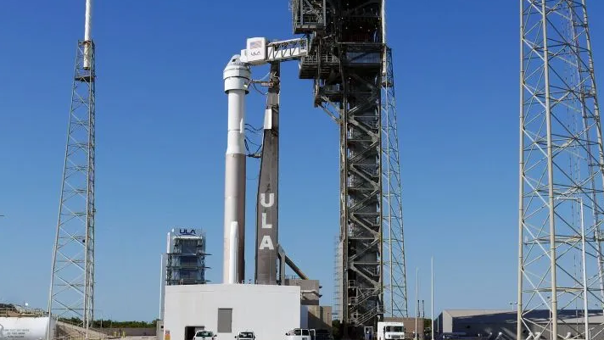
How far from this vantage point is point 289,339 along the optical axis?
203 ft

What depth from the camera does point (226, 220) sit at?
75117 millimetres

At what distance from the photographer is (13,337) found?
76.2 m

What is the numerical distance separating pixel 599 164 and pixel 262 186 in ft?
106

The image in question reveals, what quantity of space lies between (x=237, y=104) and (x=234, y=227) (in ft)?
40.2

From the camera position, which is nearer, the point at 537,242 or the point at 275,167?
the point at 537,242

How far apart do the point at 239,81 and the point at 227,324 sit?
24.3 metres

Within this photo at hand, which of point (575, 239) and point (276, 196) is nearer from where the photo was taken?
point (575, 239)

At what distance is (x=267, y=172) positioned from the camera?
255 ft

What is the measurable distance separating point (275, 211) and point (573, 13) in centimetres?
3265

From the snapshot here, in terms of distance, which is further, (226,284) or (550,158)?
(226,284)

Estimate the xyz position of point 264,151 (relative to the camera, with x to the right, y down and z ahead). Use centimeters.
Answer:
(-369, -182, 7804)

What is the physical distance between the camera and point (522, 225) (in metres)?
55.7

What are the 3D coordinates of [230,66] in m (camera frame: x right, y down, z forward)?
(-7.17, -10.35, 79.84)

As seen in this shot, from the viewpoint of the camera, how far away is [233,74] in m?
79.0

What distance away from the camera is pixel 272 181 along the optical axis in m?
77.5

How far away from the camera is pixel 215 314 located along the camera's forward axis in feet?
225

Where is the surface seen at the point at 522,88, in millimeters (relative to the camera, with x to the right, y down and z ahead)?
(15795, -5844, 57465)

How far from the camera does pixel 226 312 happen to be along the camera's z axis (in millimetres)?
68602

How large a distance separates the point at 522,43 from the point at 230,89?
101 feet

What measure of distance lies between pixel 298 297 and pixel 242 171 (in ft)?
45.1
